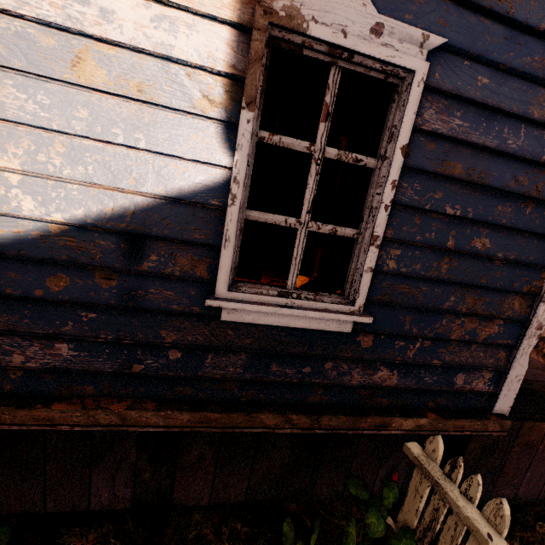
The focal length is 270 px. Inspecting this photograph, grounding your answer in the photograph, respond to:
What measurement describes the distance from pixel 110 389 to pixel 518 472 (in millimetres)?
3574

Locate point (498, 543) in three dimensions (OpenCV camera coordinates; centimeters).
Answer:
(120, 144, 145)

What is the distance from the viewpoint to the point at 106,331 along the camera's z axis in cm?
156

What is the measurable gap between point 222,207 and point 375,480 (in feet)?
8.76

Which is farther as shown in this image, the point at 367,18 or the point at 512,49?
the point at 512,49

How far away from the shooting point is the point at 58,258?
1.42m

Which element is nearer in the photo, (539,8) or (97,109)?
(97,109)

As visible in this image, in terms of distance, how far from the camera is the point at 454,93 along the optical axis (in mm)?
1552

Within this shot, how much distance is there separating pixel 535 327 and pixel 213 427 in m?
2.48

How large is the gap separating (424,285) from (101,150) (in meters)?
2.07

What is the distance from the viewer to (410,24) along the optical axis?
142 cm

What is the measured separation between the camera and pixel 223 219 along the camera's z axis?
152cm

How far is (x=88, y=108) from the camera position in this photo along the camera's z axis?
4.23ft

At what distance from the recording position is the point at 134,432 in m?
1.89

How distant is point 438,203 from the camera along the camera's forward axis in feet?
5.62

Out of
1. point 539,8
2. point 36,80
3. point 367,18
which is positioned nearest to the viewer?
point 36,80

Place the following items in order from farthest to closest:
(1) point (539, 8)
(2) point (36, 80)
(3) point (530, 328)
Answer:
(3) point (530, 328) → (1) point (539, 8) → (2) point (36, 80)

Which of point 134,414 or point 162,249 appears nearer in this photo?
point 162,249

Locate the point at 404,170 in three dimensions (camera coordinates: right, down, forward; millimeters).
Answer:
(790, -611, 1637)

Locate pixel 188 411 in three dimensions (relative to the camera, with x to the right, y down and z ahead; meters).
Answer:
(-0.52, 0.86, 1.67)

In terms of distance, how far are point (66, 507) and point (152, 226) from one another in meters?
2.14

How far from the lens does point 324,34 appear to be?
1339 millimetres

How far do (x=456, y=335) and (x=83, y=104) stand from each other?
2.68 metres
